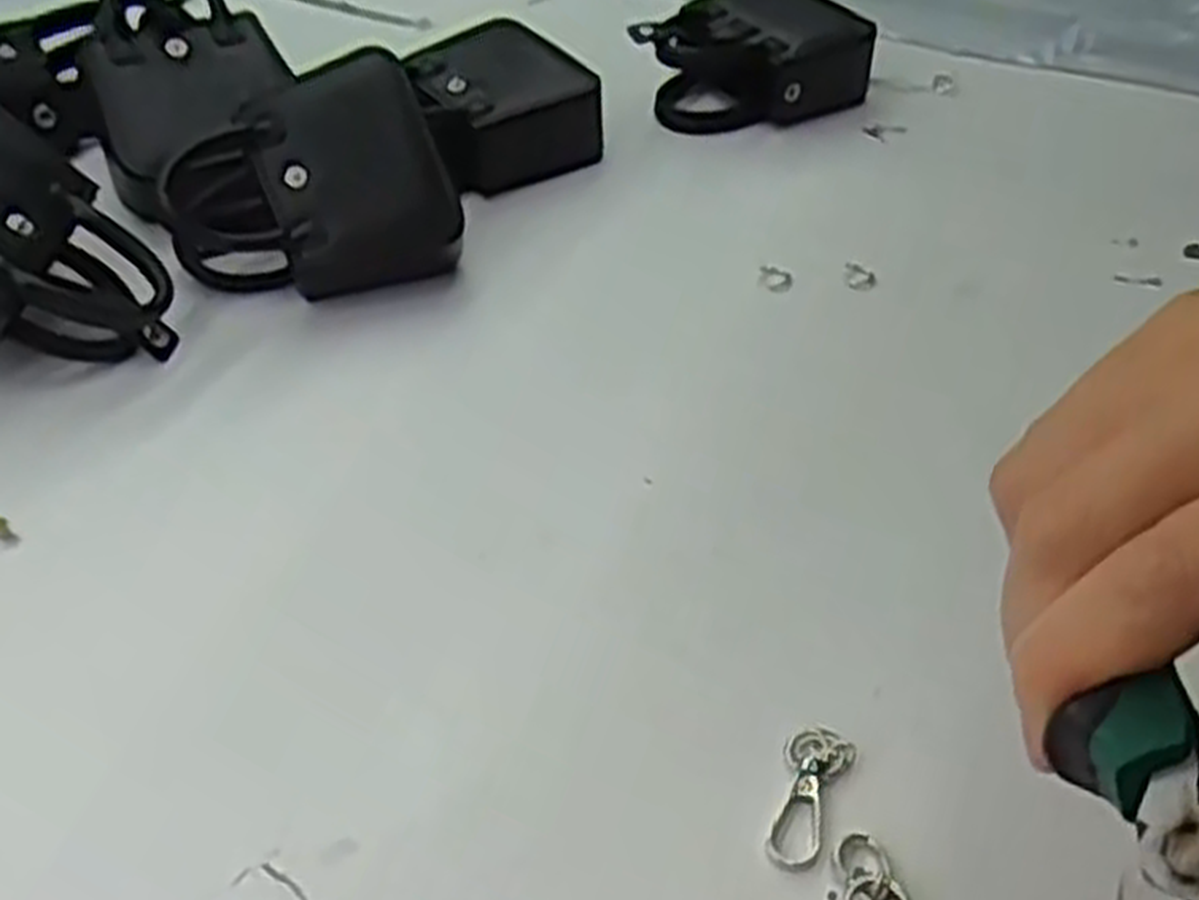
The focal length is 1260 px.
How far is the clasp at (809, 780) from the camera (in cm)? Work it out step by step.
Edges: (831, 730), (779, 869)
Actual span ≈ 3.8 cm
Apparent span = √((831 − 779)² + (869 − 730)²) = 148 px
Depth = focal length × actual span ÷ apparent span = 1260 × 3.8 ÷ 148 = 32.4 cm
